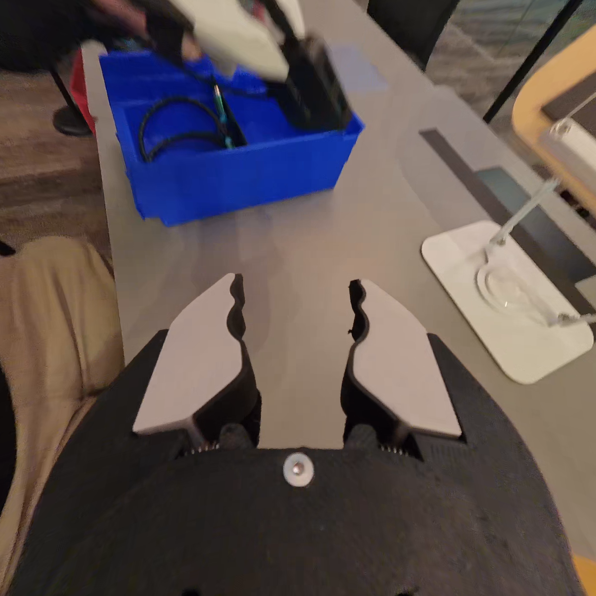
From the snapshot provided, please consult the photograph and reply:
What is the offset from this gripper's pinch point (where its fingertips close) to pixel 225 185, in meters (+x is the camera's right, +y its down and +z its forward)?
(-0.091, -0.130, 0.167)

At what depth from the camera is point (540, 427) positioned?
0.947ft

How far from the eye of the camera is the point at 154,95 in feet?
1.204

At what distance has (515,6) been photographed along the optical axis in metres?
3.027

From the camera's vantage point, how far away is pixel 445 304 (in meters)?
0.345

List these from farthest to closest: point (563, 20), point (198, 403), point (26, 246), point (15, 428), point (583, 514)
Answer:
point (563, 20) → point (26, 246) → point (583, 514) → point (15, 428) → point (198, 403)

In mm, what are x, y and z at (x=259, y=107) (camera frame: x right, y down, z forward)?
(-67, -328, 431)

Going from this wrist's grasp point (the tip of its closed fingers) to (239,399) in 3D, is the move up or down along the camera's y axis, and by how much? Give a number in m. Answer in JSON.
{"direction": "down", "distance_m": 0.039}

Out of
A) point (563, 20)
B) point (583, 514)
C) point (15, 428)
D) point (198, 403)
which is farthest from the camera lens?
point (563, 20)

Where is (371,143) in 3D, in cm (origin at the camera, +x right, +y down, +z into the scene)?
(14.1, -29.5, 47.7)

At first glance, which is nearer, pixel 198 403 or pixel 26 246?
pixel 198 403

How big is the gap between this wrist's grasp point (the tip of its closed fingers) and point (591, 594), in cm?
32.0

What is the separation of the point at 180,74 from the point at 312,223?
28.0 cm

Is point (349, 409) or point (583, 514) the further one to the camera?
point (583, 514)

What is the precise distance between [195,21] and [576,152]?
0.310 m

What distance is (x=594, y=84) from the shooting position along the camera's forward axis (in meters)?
0.228

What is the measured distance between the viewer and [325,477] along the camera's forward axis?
0.158 feet

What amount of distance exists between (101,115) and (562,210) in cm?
83.6

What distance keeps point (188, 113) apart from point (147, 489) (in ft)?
1.625

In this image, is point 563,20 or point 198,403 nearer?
point 198,403

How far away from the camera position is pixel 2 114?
1309 mm

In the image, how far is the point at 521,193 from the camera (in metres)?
0.468

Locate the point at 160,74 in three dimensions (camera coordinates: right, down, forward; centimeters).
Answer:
(-19.2, -31.2, 34.8)

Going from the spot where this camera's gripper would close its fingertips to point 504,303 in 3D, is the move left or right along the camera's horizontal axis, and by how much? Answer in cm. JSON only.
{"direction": "right", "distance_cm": 28.5}

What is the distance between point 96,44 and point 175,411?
2.651ft

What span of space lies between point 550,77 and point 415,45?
924 millimetres

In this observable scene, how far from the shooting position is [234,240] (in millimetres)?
347
